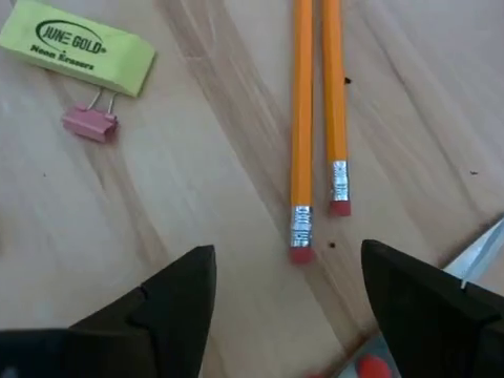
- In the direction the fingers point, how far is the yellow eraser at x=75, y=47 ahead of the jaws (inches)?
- Approx. 1.1 inches.
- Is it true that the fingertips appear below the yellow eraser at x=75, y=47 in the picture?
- Yes.
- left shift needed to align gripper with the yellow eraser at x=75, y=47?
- Yes.
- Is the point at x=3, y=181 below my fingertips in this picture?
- No.
